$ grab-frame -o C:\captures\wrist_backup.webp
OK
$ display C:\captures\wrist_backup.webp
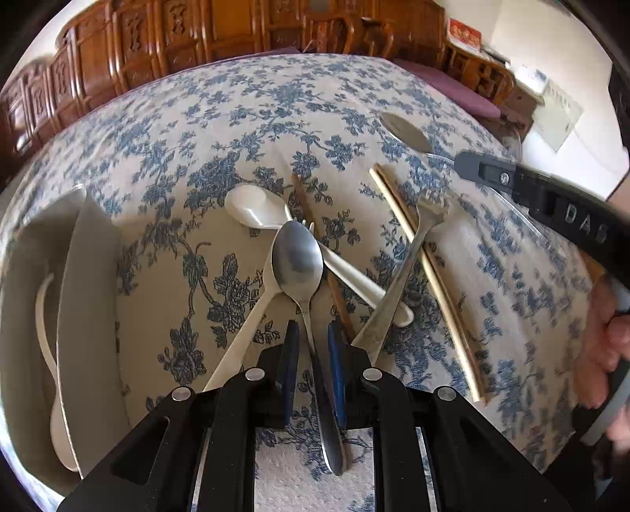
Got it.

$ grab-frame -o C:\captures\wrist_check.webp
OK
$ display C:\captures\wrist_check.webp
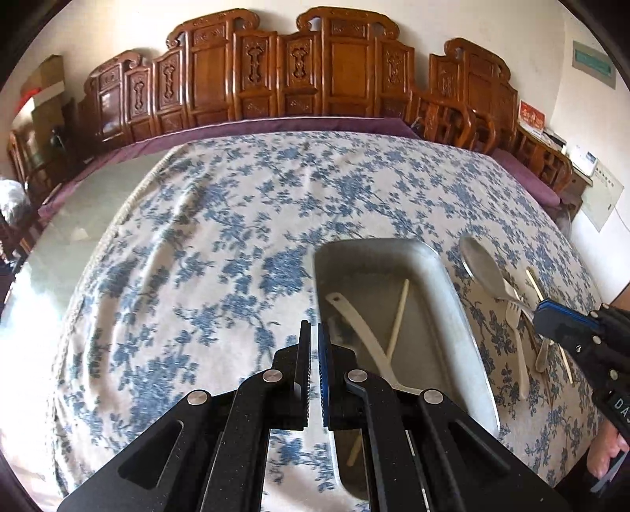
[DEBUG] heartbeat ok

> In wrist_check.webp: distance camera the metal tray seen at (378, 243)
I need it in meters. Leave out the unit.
0.226
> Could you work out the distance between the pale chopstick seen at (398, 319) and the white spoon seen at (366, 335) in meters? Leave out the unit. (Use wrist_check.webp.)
0.051
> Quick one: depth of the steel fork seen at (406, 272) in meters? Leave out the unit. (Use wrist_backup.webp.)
0.143
